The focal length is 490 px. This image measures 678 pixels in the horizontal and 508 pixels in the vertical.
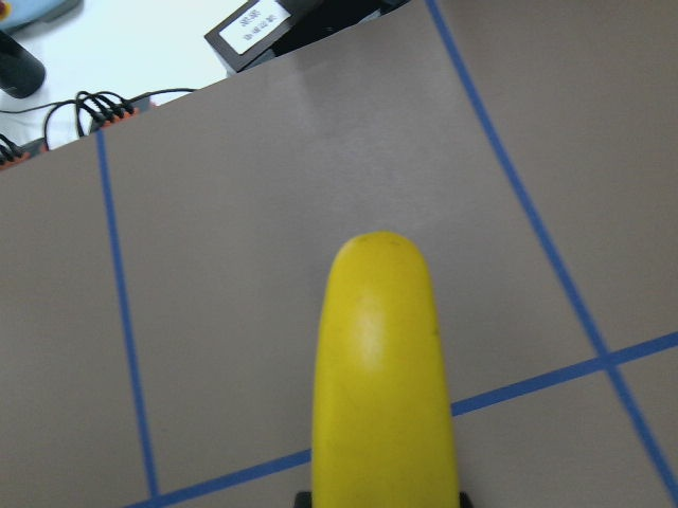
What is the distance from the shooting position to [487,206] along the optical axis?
0.430 meters

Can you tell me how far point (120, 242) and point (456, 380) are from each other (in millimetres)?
386

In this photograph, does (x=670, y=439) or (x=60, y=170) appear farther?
(x=60, y=170)

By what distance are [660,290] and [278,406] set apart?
1.071 ft

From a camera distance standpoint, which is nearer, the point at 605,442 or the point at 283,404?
the point at 605,442

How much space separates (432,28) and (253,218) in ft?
0.871

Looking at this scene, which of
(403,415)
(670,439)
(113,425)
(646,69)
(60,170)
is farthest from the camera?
(60,170)

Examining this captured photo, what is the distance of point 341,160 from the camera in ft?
1.596

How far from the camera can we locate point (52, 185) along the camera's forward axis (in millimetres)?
598

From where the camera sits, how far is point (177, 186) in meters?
0.540

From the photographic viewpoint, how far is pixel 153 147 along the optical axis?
566 millimetres

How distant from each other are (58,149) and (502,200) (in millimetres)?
534

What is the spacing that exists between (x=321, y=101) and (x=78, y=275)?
0.332 m

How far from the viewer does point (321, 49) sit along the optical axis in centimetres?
53.1

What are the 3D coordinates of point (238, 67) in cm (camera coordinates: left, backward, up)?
(11.8, -57.5, 21.8)

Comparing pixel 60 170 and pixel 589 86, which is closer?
pixel 589 86

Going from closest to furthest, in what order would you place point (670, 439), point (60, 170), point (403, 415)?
point (403, 415) < point (670, 439) < point (60, 170)

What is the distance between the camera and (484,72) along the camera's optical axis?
1.526 ft

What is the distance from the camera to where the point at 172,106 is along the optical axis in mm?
576

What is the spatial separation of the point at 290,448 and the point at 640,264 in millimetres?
324

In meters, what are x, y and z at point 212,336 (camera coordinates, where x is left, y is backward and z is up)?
(0.124, -0.478, -0.082)

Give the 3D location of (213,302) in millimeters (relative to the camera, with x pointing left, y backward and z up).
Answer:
(125, -487, -50)

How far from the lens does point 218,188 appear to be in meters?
0.523
